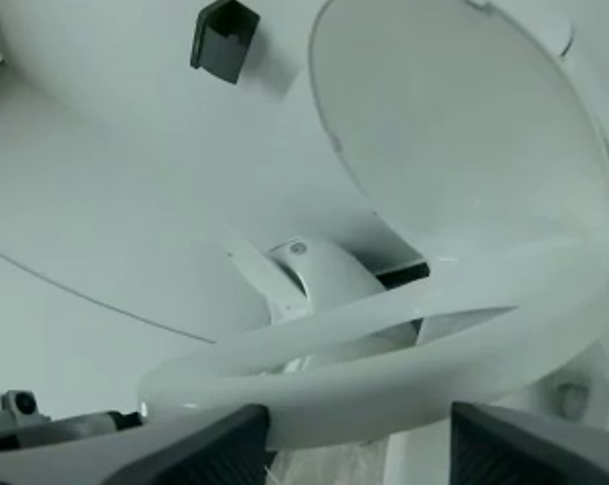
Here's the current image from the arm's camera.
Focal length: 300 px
### How far back from the lens is the lid at pixel (454, 128) in centimetres?
~33 centimetres

### From the camera's viewpoint, is pixel (94, 265) closer in than pixel (229, 148)?
No

### Camera-to-pixel (164, 271) range in centimetres?
~148 centimetres

### What's the length of the vector from pixel (229, 148) to the lid at pixel (454, 128) in centimetres?
~95 centimetres

### which of pixel (270, 77) and pixel (272, 203) does the camera see from farther away
Pixel (272, 203)

### Estimate the camera's range to pixel (201, 154). I need it in centimetres.
~126 centimetres

### How far away from the viewer does pixel (118, 213) sit in centimetres?
~146 centimetres

### Calculate the distance from pixel (118, 213) to pixel (272, 203). I need it in centimetres.
~82 centimetres

